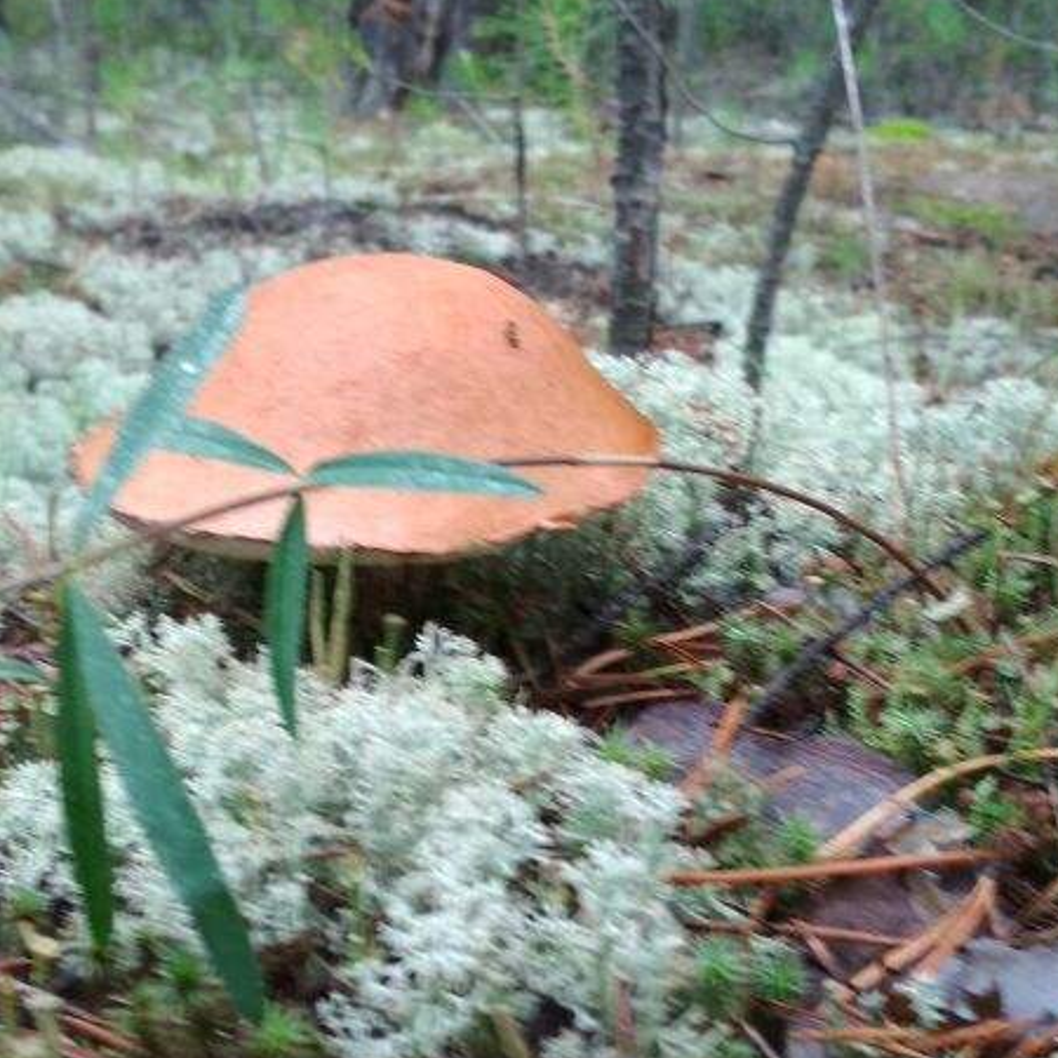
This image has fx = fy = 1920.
Query: Who's farther from the camera here, the mushroom or the long green leaf at pixel <165, 805>? Tell me briefly.
Result: It would be the mushroom.
Query: what depth is pixel <690, 532> at
Tell me briefly.
Result: Close to 47.5 cm.
Query: What's the depth to pixel <325, 292>? Tell me briefly.
Result: Approximately 44.4 cm.
Query: Between the mushroom at pixel <389, 400> and pixel <313, 760>, what's the distance? Tell me briefly.
Result: Best guess: 10.2 cm.
